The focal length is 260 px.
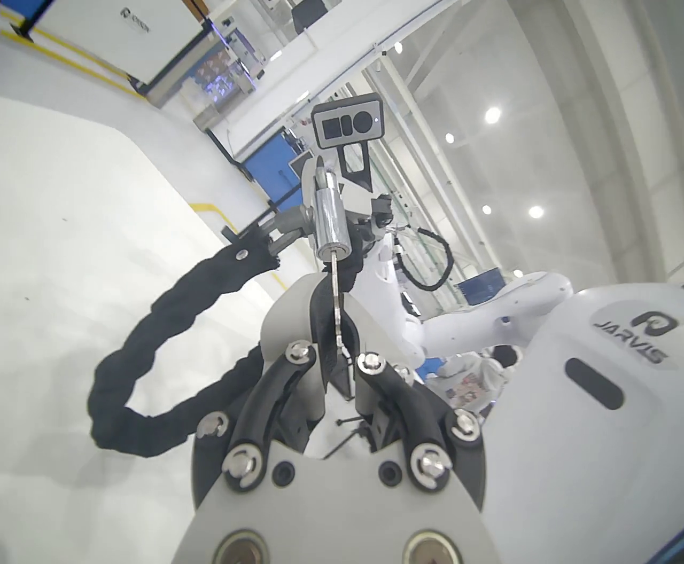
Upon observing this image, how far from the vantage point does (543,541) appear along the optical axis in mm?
213

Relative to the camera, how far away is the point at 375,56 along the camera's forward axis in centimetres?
345.1

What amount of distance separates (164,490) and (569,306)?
0.499m

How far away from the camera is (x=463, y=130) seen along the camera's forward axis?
4.312 m

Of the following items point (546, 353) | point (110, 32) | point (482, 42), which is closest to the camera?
point (546, 353)

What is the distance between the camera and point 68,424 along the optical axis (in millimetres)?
195

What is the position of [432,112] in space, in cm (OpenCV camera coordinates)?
(170.9, -329.0, 449.5)

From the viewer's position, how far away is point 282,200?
8.134ft

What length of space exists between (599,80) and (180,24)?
15.716 feet

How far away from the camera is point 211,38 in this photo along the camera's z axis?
2.562 meters

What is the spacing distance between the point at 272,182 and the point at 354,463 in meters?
4.812

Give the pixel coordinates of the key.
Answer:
[335, 291]

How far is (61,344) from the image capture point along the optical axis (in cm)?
22.5

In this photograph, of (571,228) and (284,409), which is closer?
(284,409)

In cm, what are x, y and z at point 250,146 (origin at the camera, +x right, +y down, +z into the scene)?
(-139.3, -234.2, 398.7)

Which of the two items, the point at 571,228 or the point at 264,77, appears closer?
the point at 264,77

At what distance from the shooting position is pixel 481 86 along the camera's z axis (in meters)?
3.705

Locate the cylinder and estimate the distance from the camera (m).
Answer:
(328,213), 0.129 m

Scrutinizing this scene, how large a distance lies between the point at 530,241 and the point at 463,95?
2.839 meters

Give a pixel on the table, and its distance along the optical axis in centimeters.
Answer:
(80, 213), 32.9 centimeters
